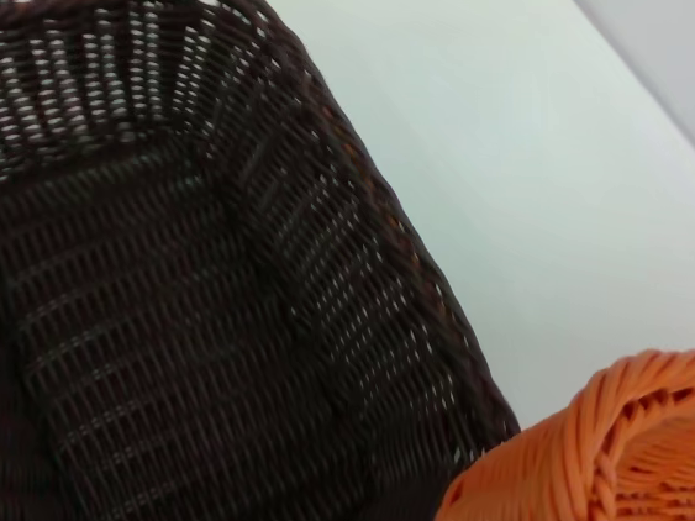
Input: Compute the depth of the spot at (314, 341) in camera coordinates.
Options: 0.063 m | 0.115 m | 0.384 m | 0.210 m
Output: 0.384 m
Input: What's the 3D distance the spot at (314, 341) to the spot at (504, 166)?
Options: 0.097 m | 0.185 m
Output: 0.185 m
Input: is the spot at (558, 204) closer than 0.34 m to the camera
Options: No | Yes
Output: No
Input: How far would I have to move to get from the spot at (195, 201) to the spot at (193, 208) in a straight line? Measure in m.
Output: 0.004 m
